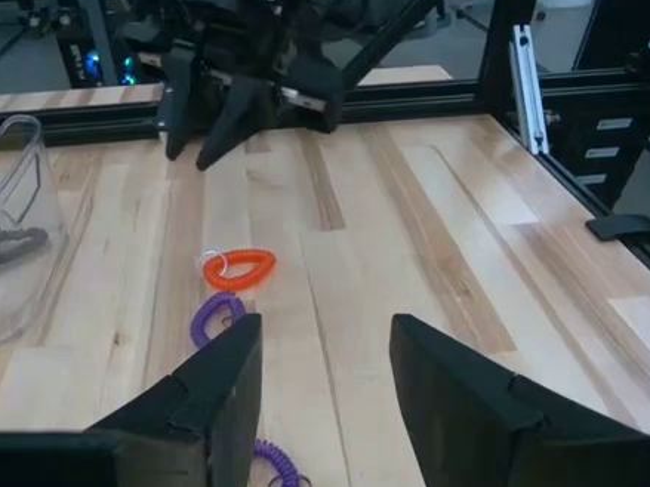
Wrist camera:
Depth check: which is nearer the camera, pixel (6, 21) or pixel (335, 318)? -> pixel (335, 318)
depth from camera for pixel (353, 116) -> 62.0 cm
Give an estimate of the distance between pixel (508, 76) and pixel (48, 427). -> 60.1 cm
